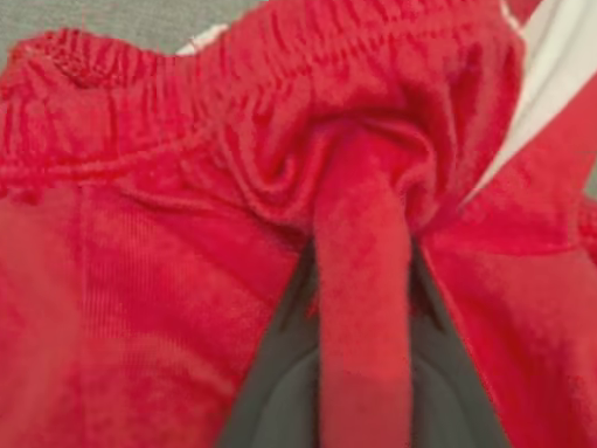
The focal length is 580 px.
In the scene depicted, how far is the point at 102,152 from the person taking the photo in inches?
4.98

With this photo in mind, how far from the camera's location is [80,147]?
128 mm

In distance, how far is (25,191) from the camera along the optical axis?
130mm

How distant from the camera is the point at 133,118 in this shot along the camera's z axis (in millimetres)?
126

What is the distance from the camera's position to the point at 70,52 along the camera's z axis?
141 millimetres
